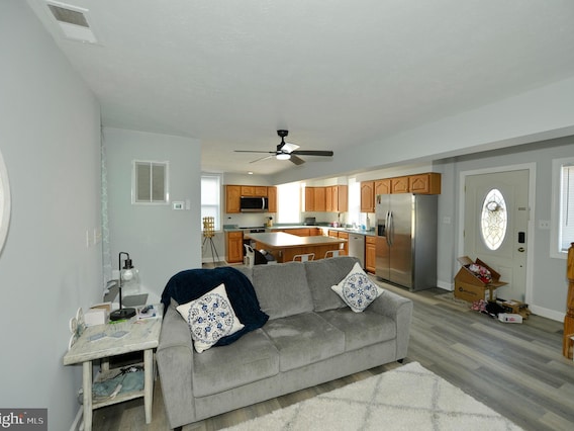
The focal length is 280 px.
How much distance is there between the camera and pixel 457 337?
324cm

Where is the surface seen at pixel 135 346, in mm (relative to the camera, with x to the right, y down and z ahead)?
(-1004, 876, 1935)

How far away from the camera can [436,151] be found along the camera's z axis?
10.9 feet

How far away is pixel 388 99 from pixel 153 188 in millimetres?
3272

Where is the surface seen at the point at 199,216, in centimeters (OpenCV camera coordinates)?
(-133, 1, 438)

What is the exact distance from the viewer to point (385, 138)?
4.10 m

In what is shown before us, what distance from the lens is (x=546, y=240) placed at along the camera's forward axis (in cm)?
373

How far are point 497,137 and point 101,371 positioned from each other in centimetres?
422

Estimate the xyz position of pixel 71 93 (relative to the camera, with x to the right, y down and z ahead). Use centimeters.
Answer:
(-158, -90, 216)

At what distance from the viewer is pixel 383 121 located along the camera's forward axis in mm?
3380

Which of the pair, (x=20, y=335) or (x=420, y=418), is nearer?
(x=20, y=335)

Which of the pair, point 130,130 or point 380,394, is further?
point 130,130

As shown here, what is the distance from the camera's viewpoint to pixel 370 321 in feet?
8.66

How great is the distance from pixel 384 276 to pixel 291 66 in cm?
474

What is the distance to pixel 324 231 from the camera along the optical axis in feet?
26.6

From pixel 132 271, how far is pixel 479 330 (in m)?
3.96

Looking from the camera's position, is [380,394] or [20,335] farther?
[380,394]

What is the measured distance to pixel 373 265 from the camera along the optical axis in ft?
20.6

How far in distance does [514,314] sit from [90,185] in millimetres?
5223

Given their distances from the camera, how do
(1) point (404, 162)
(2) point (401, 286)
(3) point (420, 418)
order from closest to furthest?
1. (3) point (420, 418)
2. (1) point (404, 162)
3. (2) point (401, 286)

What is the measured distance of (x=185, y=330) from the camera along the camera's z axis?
218 cm

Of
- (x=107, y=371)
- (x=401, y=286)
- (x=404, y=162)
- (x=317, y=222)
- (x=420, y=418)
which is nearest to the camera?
(x=420, y=418)

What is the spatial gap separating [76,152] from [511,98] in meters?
3.80
